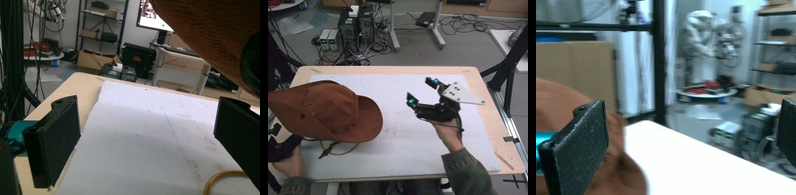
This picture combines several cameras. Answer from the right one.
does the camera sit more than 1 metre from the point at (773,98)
Yep
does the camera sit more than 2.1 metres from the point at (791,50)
Yep
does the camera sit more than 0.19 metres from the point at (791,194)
Yep
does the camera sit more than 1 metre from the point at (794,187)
Nope
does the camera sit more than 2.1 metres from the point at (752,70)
Yep
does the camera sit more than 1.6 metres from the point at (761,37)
Yep
